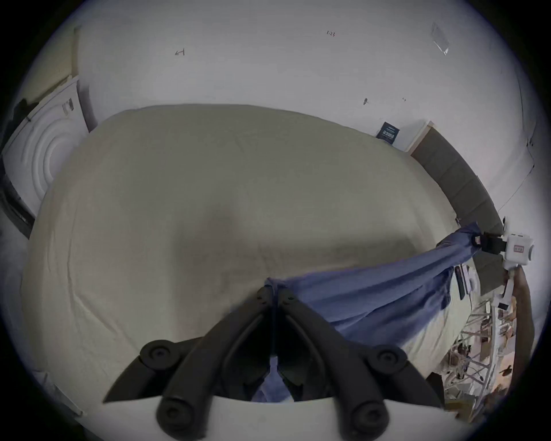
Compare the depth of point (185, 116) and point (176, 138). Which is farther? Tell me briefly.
Point (185, 116), by depth.
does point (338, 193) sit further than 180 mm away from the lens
Yep.
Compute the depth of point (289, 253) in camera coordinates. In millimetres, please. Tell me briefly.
272 mm or so.
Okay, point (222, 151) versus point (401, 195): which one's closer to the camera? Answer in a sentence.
Point (222, 151) is nearer the lens.
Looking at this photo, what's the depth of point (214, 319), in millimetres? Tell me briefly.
About 189 mm.
